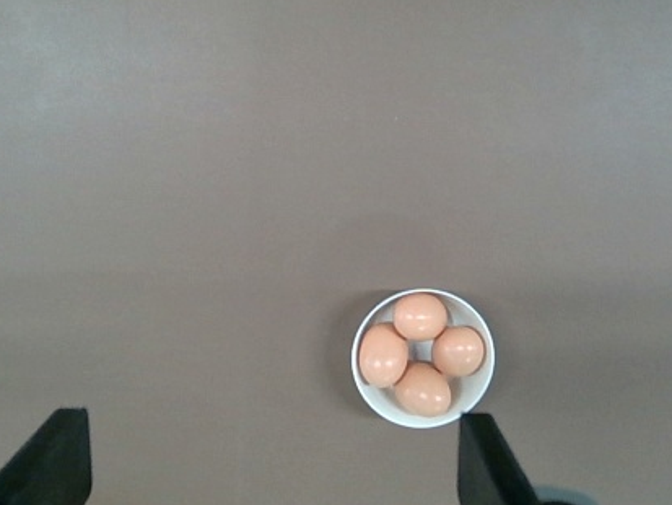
### Could you estimate how far the egg near 423,393 is from the camera?
About 52.1 centimetres.

### Is the egg near 423,393 more than 2.3 centimetres wide, edge to edge? Answer yes or no.
Yes.

